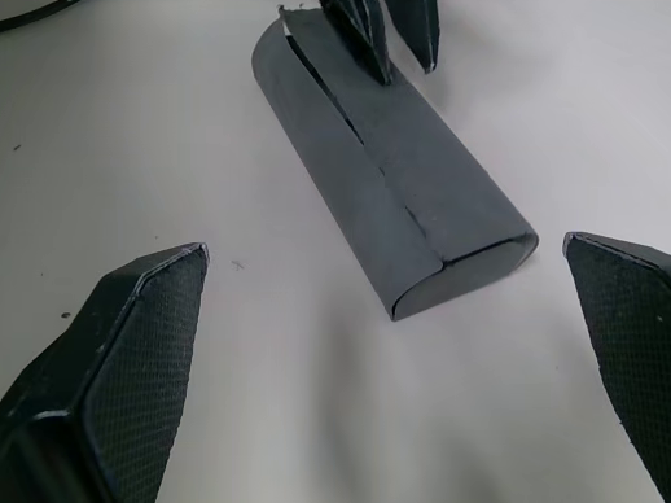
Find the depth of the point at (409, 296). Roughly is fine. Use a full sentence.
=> The distance between the lens and the point at (409, 296) is 18 cm.
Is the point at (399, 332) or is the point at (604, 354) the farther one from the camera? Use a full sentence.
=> From the camera's viewpoint, the farther of the point at (399, 332) and the point at (604, 354) is the point at (399, 332).
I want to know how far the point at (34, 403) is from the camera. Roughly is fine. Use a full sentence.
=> The point at (34, 403) lies at roughly 6 cm from the camera.
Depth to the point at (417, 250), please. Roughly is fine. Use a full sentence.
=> The z-distance from the camera to the point at (417, 250) is 18 cm.
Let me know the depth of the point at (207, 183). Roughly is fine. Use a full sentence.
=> The point at (207, 183) has a depth from the camera of 22 cm.
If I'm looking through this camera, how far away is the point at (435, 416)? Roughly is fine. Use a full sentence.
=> The point at (435, 416) appears at a camera distance of 17 cm.
